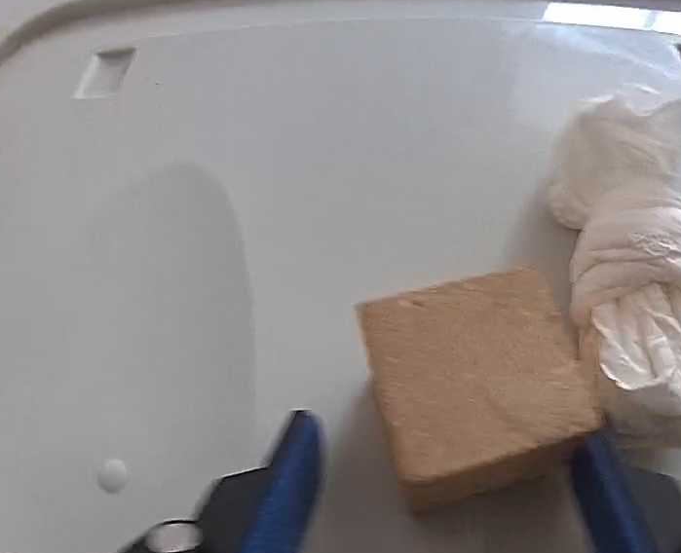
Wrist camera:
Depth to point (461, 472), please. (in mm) Roughly 92mm.
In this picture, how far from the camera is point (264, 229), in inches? Roughly 6.2in.
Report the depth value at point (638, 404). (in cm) Roughly 9.8cm.
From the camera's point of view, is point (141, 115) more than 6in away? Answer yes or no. Yes.
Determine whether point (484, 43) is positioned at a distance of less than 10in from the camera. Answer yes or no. Yes.
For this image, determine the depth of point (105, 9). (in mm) Roughly 235mm.
